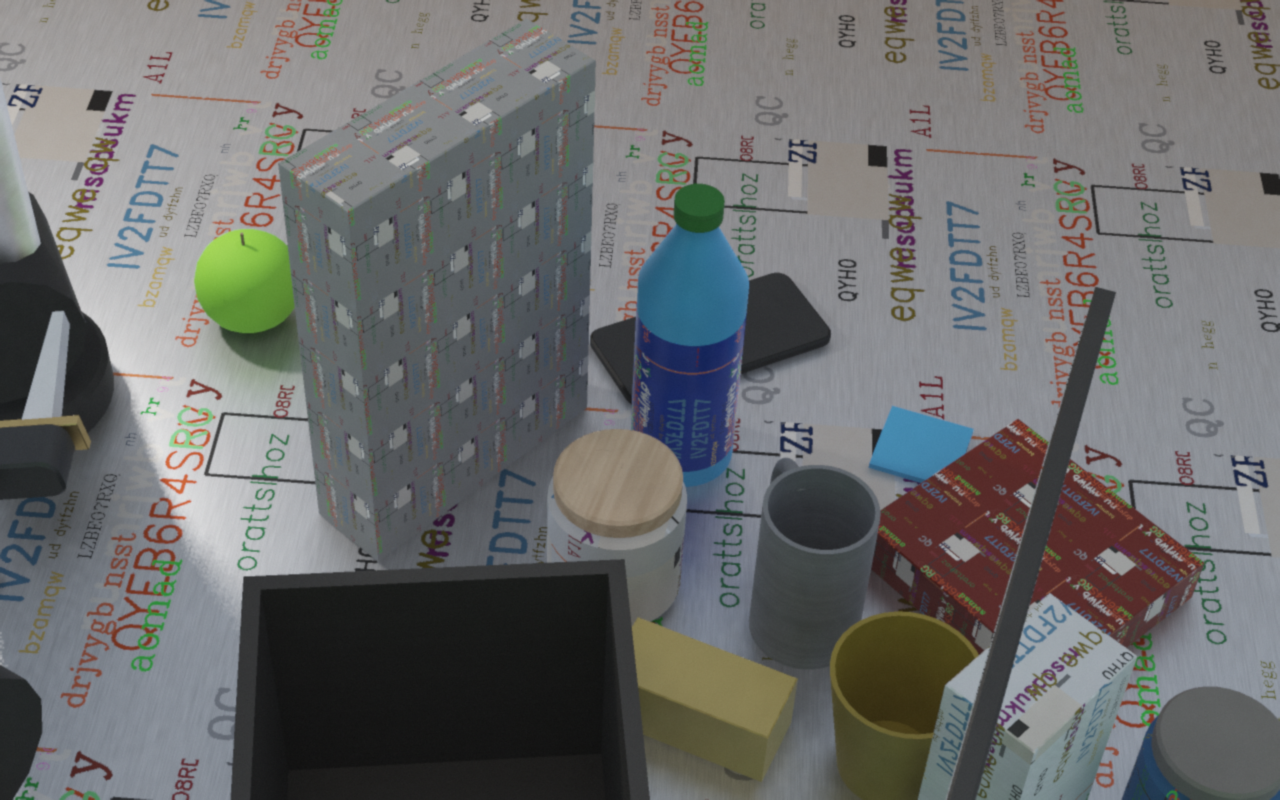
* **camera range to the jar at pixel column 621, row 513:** 121 cm
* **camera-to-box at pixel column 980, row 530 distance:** 130 cm
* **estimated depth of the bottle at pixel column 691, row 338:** 126 cm
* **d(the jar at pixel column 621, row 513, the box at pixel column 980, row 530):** 24 cm
